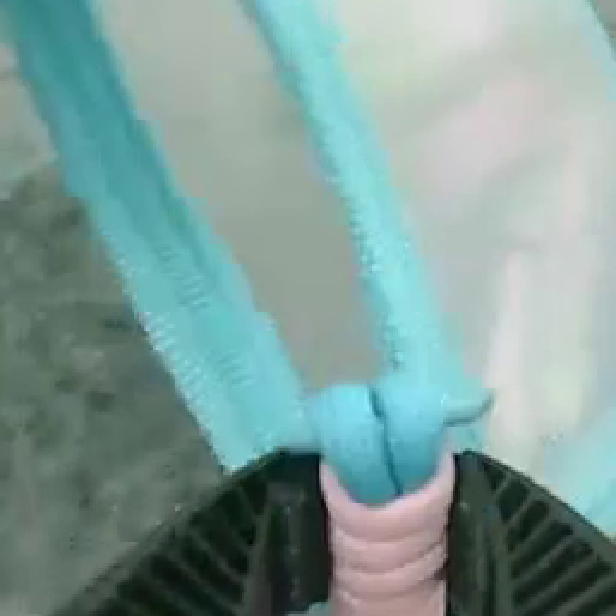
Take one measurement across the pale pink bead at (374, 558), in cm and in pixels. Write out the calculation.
Physical span ≈ 1.3 cm
Opposite edges: (335, 561), (447, 553)
Apparent span = √((447 - 335)² + (561 - 553)²) = 112 px
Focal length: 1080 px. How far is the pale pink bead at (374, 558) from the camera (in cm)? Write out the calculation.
Depth = focal length × physical span / apparent span = 1080 × 1.3 / 112 = 12.5 cm
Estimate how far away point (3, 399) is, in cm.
22.2
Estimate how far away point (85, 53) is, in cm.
14.4
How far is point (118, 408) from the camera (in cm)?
23.2
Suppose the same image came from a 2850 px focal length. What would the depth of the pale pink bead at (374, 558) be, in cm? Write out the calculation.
Depth = focal length × physical span / apparent span = 2850 × 1.3 / 112 = 33.1 cm
